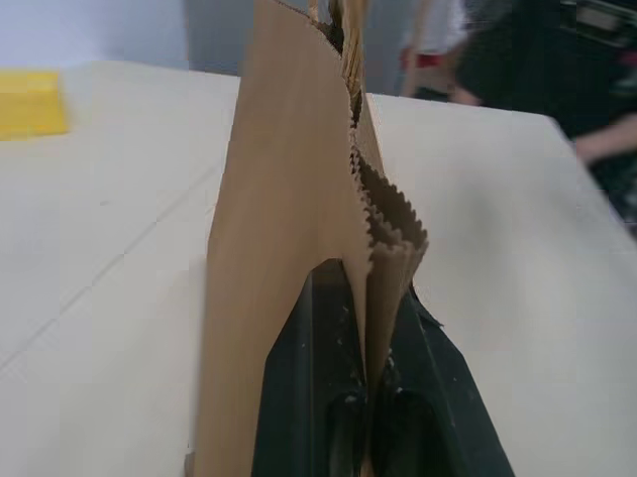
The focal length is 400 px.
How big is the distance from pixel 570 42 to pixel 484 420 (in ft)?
3.42

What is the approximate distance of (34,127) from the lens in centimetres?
44.4

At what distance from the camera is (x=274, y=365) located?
6.3 cm

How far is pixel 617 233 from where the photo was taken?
36.1 cm

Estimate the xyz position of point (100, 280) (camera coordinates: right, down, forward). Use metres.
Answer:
(-0.148, 0.029, 0.269)

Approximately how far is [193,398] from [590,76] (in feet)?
3.30

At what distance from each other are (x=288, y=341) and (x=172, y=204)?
0.32 metres

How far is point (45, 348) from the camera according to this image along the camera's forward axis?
0.23 metres

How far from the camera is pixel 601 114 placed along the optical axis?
0.85 m

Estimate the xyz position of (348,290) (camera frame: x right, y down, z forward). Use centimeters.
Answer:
(0.6, 0.9, 7.1)

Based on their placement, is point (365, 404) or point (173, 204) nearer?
point (365, 404)

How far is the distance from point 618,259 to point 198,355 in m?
0.34

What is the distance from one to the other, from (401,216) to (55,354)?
23.4 centimetres

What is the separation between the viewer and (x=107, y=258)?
290mm

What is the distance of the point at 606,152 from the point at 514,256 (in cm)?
71.8

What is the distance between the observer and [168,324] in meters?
0.24

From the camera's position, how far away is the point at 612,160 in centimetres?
84.8

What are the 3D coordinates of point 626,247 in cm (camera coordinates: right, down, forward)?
(26.9, 0.8, 34.3)

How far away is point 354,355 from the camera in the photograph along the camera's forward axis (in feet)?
0.20
